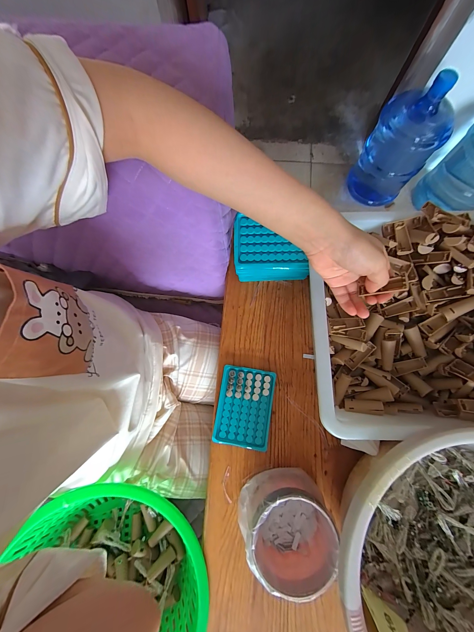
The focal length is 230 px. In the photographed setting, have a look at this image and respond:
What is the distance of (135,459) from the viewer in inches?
15.89

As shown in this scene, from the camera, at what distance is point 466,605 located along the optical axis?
1.011ft

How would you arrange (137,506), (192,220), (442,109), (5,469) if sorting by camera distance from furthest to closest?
(442,109) > (137,506) > (192,220) > (5,469)

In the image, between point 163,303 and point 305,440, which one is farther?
point 163,303

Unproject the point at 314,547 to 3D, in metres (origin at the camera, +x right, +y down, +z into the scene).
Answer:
(0.119, 0.351, 0.342)

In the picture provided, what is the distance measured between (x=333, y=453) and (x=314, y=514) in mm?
96

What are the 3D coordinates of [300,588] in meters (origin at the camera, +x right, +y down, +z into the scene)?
(0.083, 0.354, 0.293)

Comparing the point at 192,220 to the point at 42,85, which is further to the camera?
the point at 192,220

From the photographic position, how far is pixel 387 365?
0.347 metres

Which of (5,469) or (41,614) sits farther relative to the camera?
(5,469)

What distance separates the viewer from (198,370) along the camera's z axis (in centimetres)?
45.1

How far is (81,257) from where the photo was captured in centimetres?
42.1

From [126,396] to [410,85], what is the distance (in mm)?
1280

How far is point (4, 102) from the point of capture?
0.463 feet

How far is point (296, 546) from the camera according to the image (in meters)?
0.350

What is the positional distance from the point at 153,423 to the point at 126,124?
42.1 centimetres

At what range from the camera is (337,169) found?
1088 millimetres

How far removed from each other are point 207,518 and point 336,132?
1499mm

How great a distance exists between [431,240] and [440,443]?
0.852ft

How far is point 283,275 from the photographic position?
16.25 inches

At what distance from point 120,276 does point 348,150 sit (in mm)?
1209

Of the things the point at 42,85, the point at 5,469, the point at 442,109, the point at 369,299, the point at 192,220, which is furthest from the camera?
the point at 442,109

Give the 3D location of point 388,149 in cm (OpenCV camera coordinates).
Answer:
(58.7, -64.4, 88.8)
